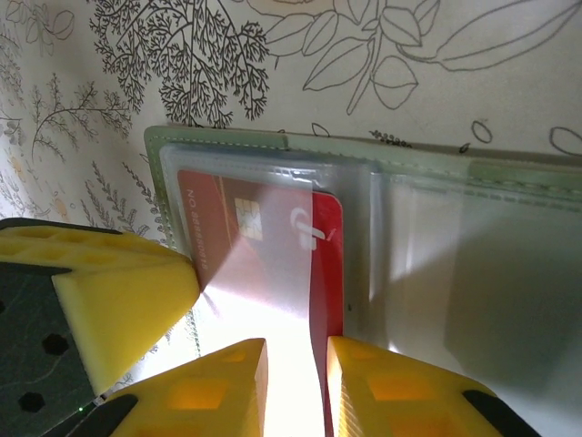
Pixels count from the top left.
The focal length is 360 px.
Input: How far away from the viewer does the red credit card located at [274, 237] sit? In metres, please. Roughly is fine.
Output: About 0.10 m.
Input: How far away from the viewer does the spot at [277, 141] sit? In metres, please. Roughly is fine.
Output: About 0.09 m.
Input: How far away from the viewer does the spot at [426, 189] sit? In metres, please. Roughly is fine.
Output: About 0.07 m.
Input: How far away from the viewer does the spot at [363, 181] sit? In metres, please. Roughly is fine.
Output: About 0.08 m.
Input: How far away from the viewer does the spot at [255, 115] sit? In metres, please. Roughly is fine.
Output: About 0.09 m.
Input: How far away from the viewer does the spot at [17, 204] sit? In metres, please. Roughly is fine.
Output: About 0.27 m.
